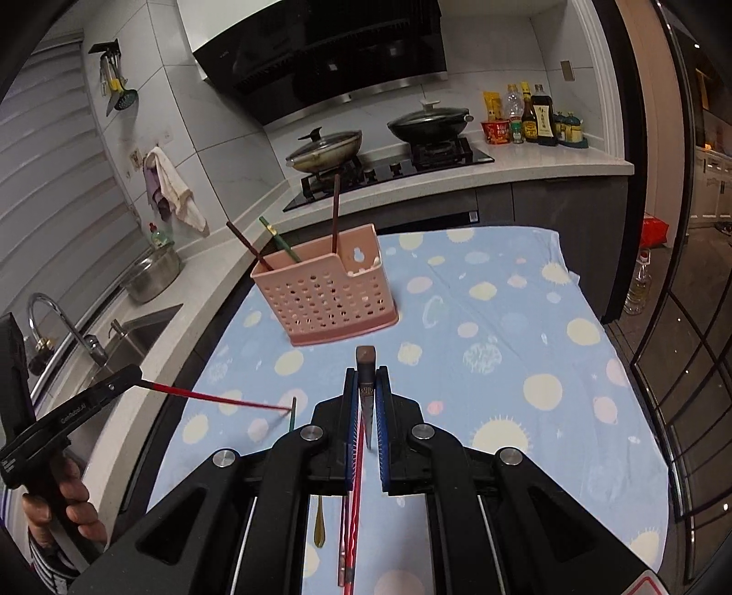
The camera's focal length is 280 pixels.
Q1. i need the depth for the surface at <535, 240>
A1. About 490 millimetres

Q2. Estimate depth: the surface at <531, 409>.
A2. About 264 millimetres

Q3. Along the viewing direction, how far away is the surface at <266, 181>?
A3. About 1160 millimetres

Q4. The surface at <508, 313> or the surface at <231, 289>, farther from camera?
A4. The surface at <231, 289>

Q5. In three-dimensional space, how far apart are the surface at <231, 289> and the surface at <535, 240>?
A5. About 722 millimetres

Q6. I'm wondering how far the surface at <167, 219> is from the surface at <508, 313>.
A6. About 1147 millimetres

